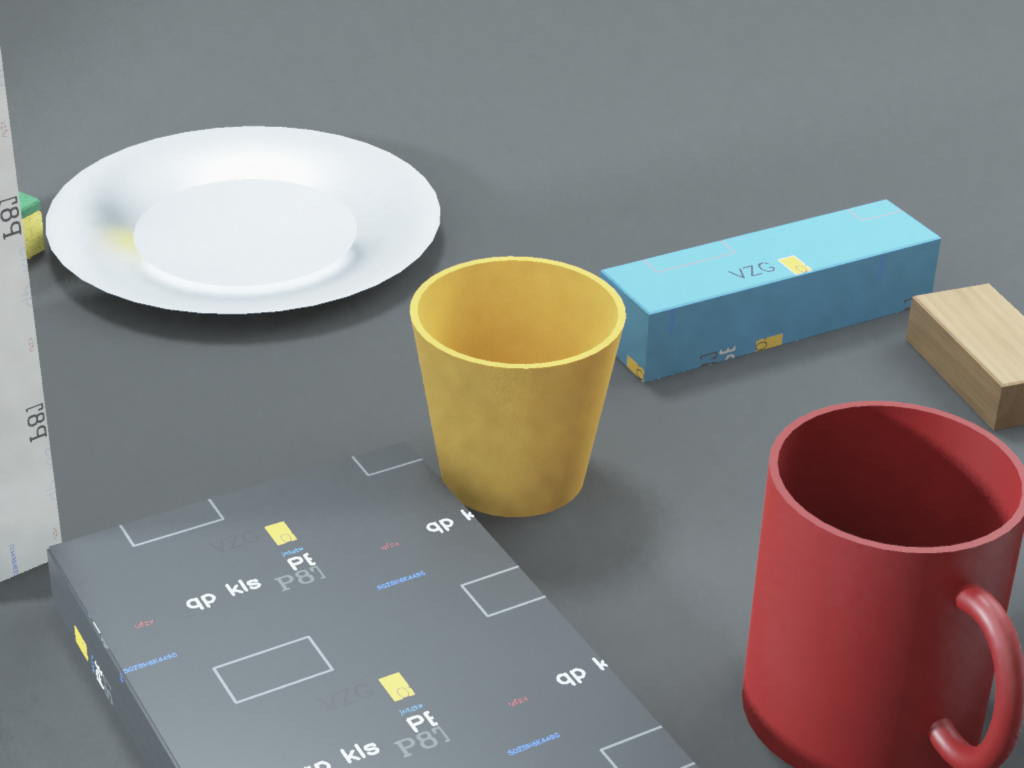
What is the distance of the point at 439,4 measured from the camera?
132.3 cm

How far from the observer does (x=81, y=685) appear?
758mm

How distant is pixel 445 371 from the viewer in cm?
81.3

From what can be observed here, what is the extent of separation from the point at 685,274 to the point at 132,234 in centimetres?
29.7

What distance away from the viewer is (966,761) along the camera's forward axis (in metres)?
0.689

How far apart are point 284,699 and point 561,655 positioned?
10.3 centimetres

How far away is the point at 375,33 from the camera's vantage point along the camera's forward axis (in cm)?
128.0

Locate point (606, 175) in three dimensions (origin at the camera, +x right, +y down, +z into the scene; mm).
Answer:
(53, -117, 1122)

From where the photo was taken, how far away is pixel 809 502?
29.59 inches

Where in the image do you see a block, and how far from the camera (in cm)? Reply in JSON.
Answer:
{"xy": [974, 348], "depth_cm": 92.8}

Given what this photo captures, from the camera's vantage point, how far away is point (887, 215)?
100.8 centimetres

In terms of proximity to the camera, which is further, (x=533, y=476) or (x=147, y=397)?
(x=147, y=397)

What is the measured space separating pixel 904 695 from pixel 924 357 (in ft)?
0.993

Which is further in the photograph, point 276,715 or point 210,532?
point 210,532

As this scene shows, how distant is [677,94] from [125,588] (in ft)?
1.886

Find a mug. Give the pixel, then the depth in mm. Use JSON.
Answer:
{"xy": [880, 612], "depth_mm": 677}

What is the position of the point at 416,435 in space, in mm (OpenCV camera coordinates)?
(-43, 23, 903)

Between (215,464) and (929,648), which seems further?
(215,464)

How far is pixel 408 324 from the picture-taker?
983 millimetres
